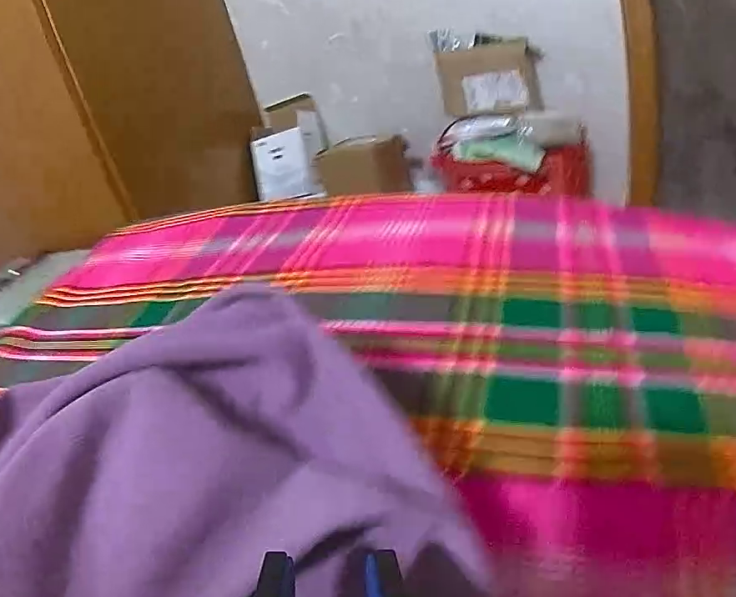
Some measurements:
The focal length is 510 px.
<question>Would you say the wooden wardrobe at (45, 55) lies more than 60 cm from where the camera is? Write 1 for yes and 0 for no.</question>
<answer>1</answer>
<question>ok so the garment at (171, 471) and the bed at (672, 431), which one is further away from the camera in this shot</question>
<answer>The bed is farther.</answer>
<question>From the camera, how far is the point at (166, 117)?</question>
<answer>Its depth is about 106.5 cm.</answer>
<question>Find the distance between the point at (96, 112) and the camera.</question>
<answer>The depth is 88.2 cm.</answer>
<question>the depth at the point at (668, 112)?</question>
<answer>It's about 118.9 cm away.</answer>
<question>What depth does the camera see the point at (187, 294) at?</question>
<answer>40.8 cm from the camera.</answer>
